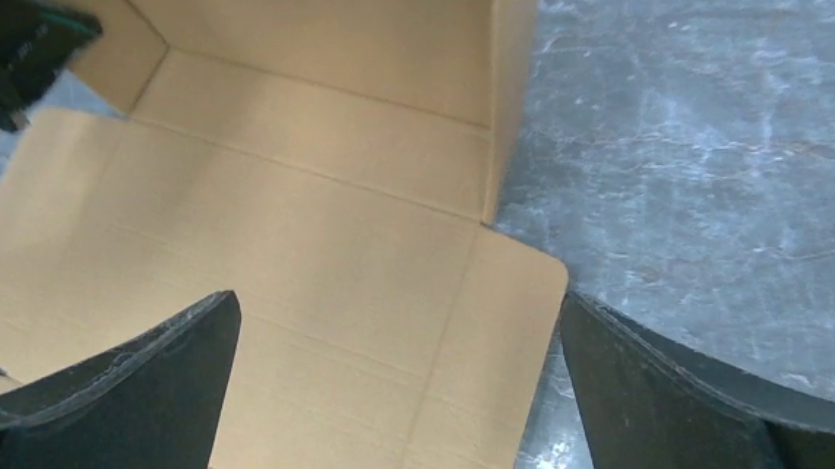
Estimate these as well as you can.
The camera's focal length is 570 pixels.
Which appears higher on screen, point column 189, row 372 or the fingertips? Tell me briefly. The fingertips are higher in the image.
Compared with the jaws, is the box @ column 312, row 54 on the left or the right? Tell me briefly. Going by the photo, left.
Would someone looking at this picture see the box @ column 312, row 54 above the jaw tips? Yes.
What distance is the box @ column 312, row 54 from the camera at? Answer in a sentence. Its depth is about 339 millimetres.
